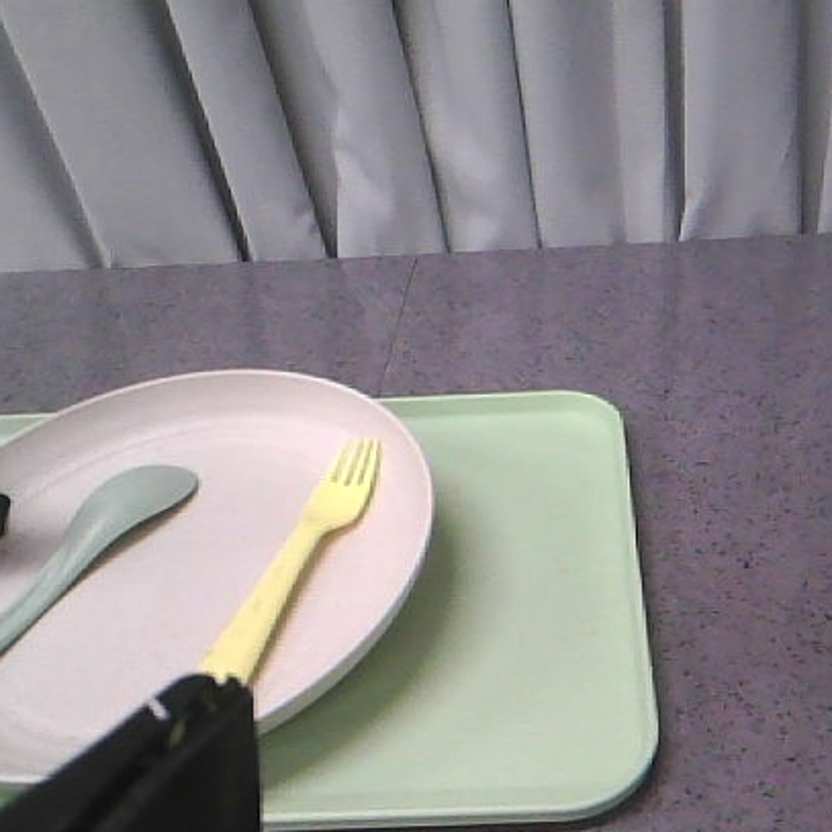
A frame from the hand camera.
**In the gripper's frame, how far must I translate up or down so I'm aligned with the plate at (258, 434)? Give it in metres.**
0.093 down

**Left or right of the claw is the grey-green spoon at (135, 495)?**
left

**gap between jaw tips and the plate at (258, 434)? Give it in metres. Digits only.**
0.416

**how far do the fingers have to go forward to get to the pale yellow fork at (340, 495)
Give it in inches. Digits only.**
13.4

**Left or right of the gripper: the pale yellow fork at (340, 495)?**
left

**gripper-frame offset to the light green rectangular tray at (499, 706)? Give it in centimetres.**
2.0 left, 14.8 down, 22.5 forward

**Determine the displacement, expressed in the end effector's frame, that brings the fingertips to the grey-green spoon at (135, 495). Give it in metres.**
0.199 left, 0.113 down, 0.347 forward

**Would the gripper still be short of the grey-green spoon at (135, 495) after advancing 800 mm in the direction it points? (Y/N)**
N

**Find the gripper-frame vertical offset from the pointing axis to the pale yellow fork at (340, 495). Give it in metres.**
0.110 down

